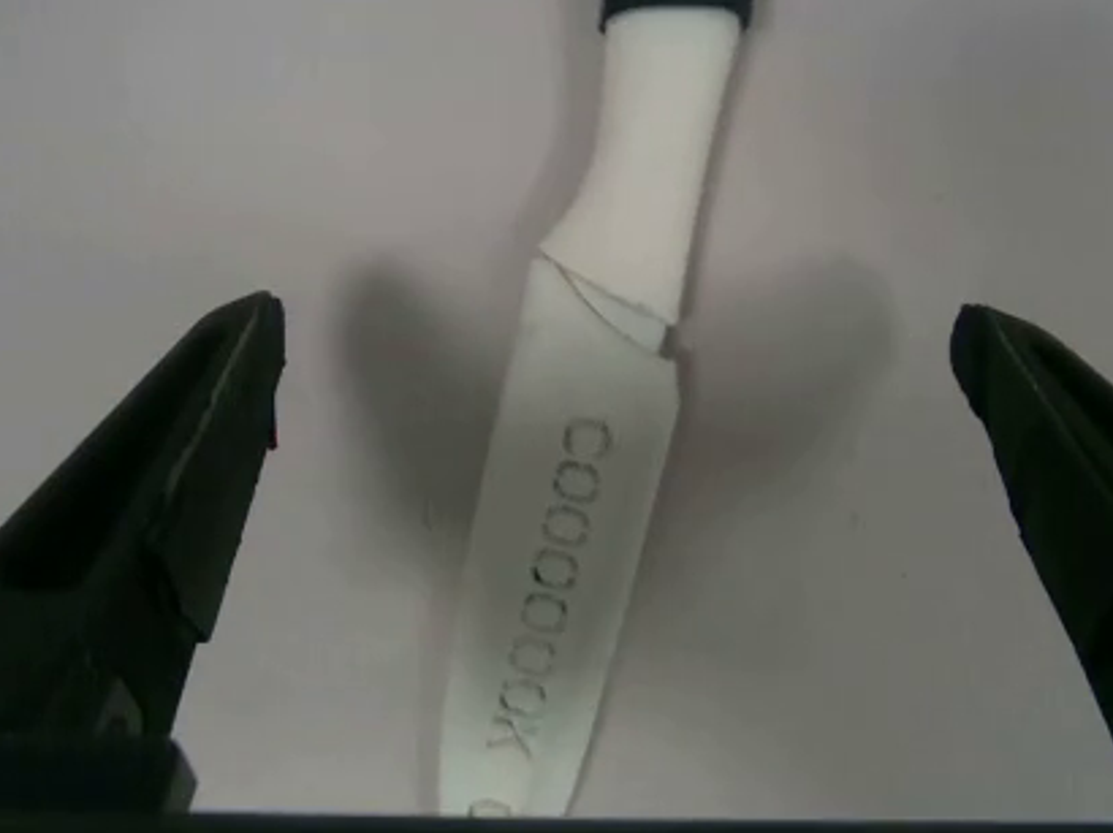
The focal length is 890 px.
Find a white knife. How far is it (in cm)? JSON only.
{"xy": [590, 392], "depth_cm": 16.4}
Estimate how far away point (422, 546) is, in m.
0.167
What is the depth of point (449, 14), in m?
0.168
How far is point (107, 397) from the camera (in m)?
0.168
